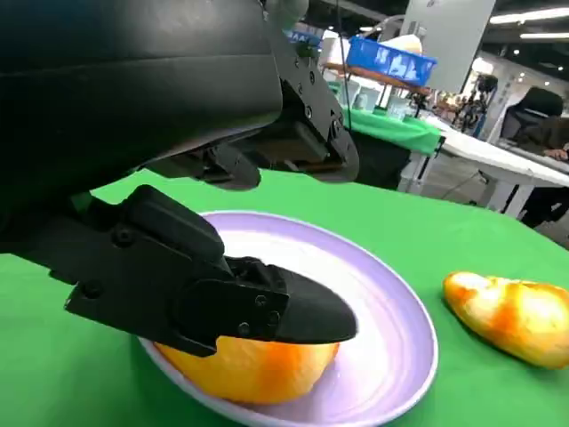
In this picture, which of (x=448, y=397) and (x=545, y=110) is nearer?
(x=448, y=397)

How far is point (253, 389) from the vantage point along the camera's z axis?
0.15 m

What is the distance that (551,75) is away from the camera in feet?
15.56

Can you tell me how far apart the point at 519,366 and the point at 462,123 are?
5.27m

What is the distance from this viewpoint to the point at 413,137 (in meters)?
0.91

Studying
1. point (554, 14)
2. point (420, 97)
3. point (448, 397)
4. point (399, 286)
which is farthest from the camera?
point (554, 14)

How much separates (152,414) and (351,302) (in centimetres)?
15.8

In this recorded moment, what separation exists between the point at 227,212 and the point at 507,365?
0.784 ft

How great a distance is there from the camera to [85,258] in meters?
0.08

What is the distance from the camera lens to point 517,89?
15.944ft

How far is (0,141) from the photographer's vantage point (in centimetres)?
5.1

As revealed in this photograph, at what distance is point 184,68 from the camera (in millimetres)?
64

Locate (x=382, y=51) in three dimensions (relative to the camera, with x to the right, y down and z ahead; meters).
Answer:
(0.245, -0.432, 0.915)

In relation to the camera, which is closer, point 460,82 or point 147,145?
point 147,145

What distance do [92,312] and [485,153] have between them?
3.938ft

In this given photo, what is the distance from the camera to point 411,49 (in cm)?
96.6

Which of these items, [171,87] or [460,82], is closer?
[171,87]

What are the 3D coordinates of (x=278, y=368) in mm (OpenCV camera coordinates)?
(-5, 66, 149)

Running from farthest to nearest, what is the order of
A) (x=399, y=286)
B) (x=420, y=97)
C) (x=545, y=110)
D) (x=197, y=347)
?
(x=545, y=110) > (x=420, y=97) > (x=399, y=286) > (x=197, y=347)

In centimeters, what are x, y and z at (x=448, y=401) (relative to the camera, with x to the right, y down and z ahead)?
(9.2, 10.9, 20.1)

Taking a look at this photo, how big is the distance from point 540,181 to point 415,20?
82.1cm

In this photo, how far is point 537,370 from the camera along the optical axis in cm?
24.8

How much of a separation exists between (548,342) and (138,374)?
0.26m
